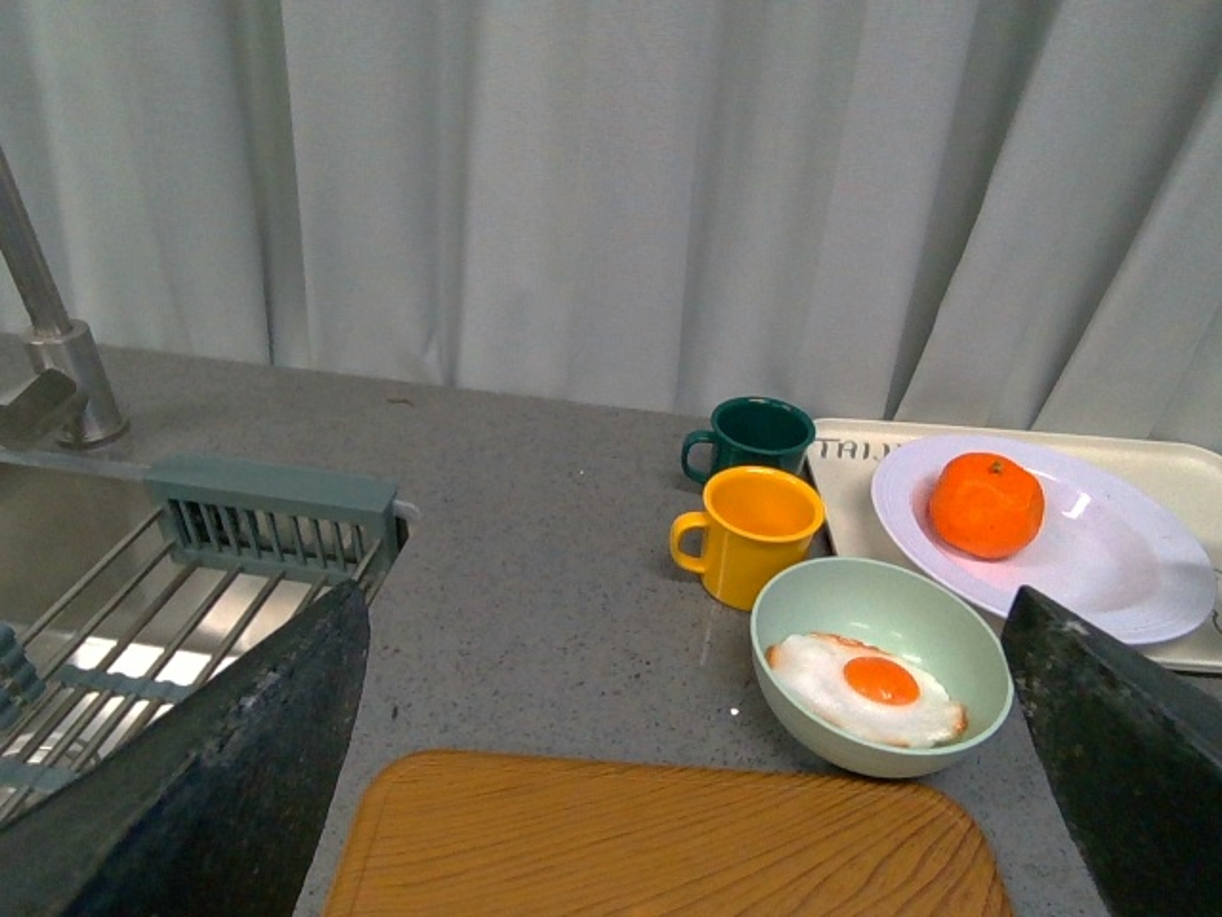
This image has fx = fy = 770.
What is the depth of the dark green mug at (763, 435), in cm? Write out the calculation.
Actual size ≈ 9.7 cm
Endpoints: (684, 443), (815, 430)
Apparent size = √((815 - 684)² + (443 - 430)²) = 132 px
Distance from the camera = focal length × actual size / apparent size = 770 × 9.7 / 132 = 56.6 cm
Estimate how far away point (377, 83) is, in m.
0.572
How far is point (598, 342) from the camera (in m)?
0.673
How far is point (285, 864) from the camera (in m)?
0.080
